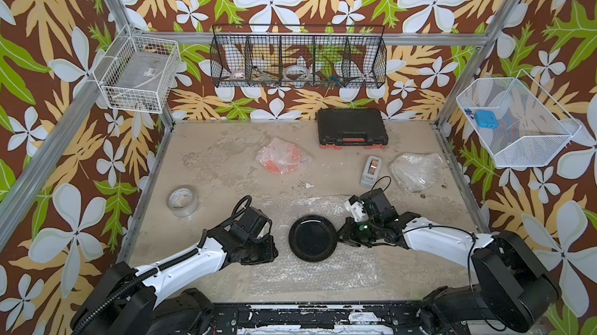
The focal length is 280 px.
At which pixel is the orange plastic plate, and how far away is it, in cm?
(283, 159), 103.8 cm
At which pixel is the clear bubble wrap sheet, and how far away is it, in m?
(279, 156), 1.053 m
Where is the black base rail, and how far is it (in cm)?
(263, 320), 76.4 cm
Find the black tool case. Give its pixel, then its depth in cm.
(338, 127), 117.6 cm
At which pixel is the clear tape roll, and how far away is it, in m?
(182, 202), 0.983 m
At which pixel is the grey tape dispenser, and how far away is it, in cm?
(371, 171), 102.0 cm
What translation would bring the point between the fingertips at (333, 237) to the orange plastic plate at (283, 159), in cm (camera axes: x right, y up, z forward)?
-15.8, 23.6, 16.8
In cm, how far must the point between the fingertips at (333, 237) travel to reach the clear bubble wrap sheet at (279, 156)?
35.2
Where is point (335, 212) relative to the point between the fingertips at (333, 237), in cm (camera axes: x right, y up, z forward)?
2.0, 5.9, 7.6
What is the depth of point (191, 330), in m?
0.64
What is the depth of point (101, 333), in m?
0.42
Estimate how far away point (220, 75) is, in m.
0.99
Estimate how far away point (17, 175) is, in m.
0.56
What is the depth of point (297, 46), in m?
0.95
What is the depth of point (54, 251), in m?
0.67
